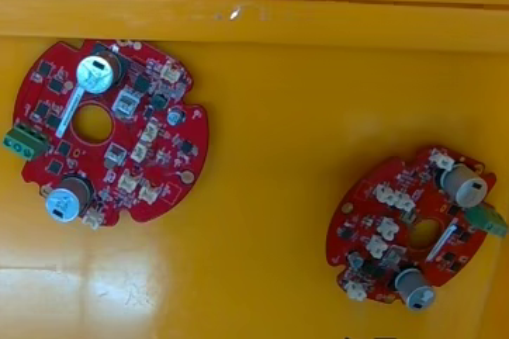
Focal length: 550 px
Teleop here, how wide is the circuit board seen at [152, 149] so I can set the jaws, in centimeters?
My estimate is 9 cm.
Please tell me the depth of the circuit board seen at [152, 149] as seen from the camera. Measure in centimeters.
It's about 25 cm away.
